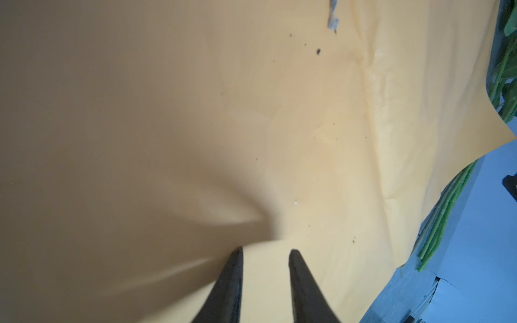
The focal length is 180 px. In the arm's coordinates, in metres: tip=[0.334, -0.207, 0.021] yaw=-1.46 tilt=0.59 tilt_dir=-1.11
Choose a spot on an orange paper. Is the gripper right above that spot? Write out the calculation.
Orange paper: pixel (168, 112)
Spot straight below the gripper: (249, 250)
Offset right in the picture ≈ -0.032 m
Offset up in the picture ≈ 0.072 m
Picture right, in the arm's axes = (cos(yaw), sin(yaw)) = (cos(-1.46), sin(-1.46)) = (0.111, -0.994)
Picture up, in the arm's axes = (-sin(yaw), cos(yaw)) = (0.994, 0.111)
Move = offset right × picture right + offset up × picture up = -0.032 × (0.111, -0.994) + 0.072 × (0.994, 0.111) = (0.068, 0.040) m
Goal = tip + move = (0.334, -0.207) + (0.068, 0.040) = (0.402, -0.167) m
Distance to move = √(0.068² + 0.040²) = 0.079 m
Lined up (within 0.02 m)? 0.079 ≥ 0.02, so no
